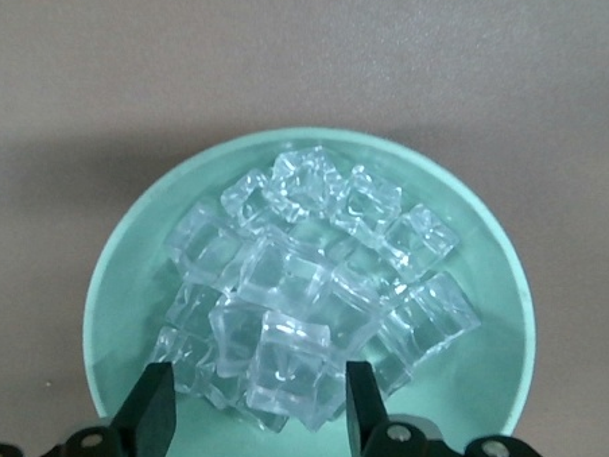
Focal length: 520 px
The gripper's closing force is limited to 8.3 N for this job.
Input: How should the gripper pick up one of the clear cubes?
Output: Close the jaws gently on opposite sides of a single cube near the top of the pile, since it may be slippery.
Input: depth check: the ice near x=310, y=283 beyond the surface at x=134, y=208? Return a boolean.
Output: True
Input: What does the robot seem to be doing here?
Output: Reaching to pick up ice cubes
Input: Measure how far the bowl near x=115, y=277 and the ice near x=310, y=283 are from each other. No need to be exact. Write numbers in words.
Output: Sixty-three millimetres.
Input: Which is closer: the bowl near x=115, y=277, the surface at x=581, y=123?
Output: The bowl near x=115, y=277.
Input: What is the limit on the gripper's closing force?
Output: 8.3 N
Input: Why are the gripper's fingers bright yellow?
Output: They aren't yellow; they're black.
